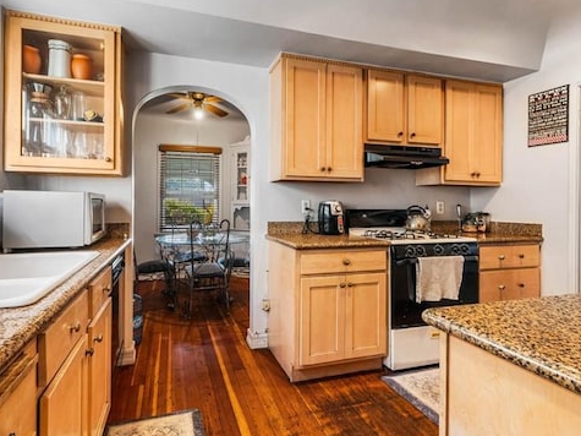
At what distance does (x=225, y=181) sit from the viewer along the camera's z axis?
5.14 metres

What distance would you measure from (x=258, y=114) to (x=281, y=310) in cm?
151

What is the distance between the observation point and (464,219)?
316cm

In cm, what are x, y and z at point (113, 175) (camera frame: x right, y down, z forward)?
(-117, -28, 203)

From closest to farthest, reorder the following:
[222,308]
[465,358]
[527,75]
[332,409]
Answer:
[465,358] < [332,409] < [527,75] < [222,308]

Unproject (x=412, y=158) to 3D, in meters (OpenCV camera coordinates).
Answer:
(0.95, -0.48, 2.69)

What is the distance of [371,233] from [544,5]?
189 cm

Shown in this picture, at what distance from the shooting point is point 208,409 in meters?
1.85

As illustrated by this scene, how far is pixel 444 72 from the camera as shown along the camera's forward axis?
2.79 metres

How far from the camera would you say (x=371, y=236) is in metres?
2.53

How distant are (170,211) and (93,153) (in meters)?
2.93

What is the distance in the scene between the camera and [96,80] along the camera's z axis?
1940 millimetres

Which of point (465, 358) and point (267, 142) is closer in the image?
point (465, 358)

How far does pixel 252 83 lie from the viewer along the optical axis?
8.45ft

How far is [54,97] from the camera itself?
1.87 meters

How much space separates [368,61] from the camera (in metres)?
2.52

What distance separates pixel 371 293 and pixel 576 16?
2340 mm

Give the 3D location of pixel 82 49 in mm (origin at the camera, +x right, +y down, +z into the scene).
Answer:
(-1354, -1095, 1963)

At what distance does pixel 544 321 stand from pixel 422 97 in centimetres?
237

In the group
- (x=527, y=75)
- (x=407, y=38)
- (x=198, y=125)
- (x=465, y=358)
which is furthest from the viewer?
(x=198, y=125)

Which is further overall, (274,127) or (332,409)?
(274,127)

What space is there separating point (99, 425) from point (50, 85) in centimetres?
190
